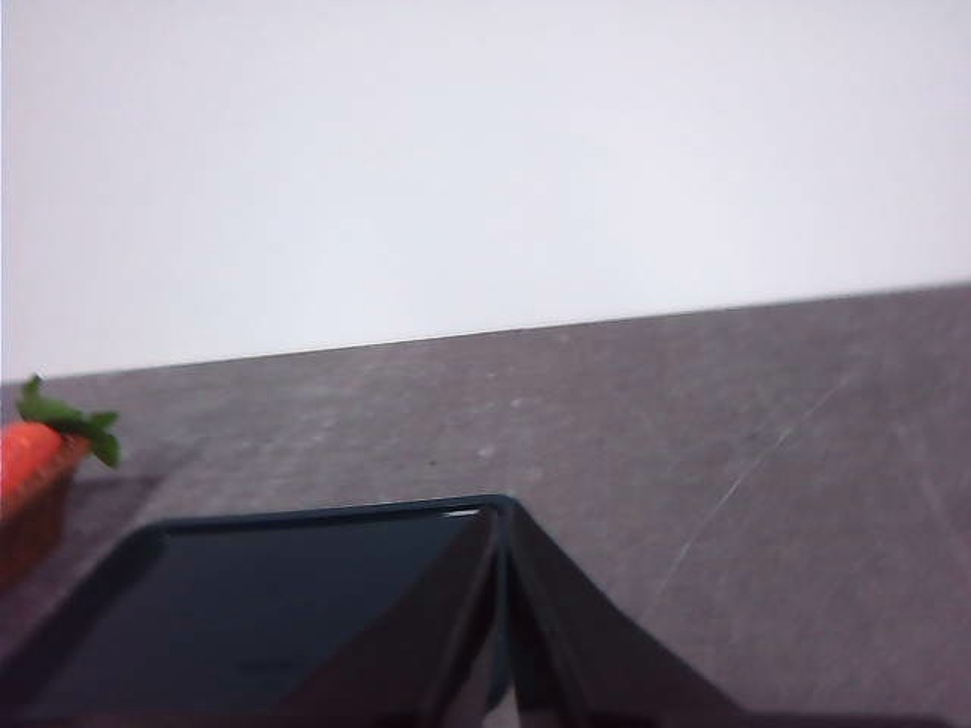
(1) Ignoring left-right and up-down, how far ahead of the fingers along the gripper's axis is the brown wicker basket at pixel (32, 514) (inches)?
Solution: 10.3 inches
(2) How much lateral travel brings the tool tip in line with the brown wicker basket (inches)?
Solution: 11.5 inches left
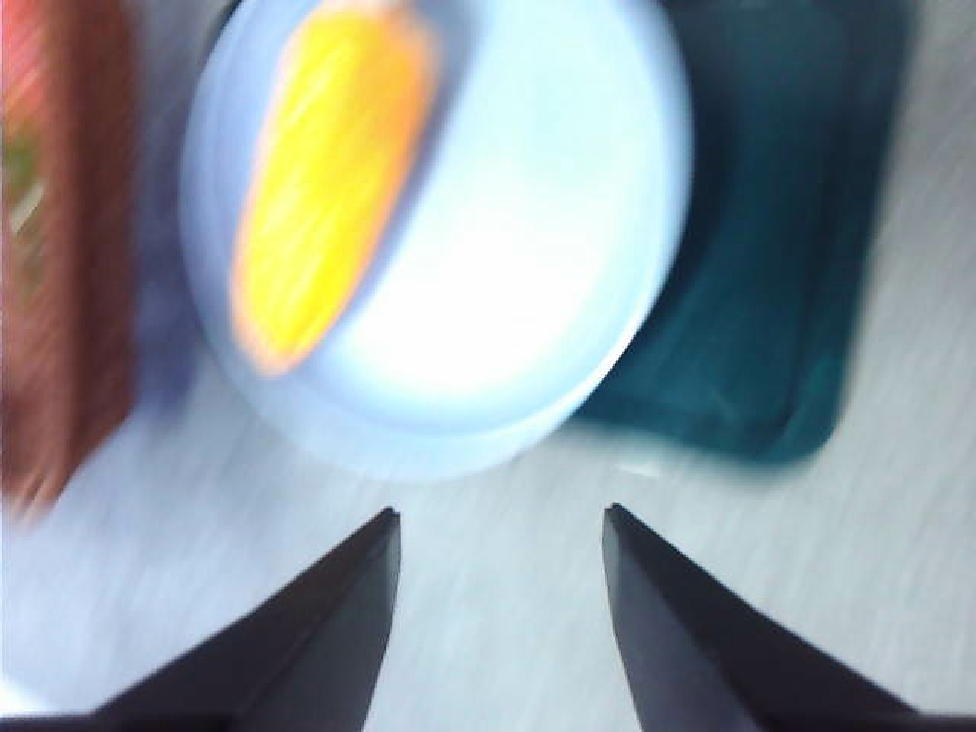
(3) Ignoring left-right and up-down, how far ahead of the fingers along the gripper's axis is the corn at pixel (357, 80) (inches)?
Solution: 5.3 inches
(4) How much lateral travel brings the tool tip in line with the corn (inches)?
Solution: 1.8 inches left
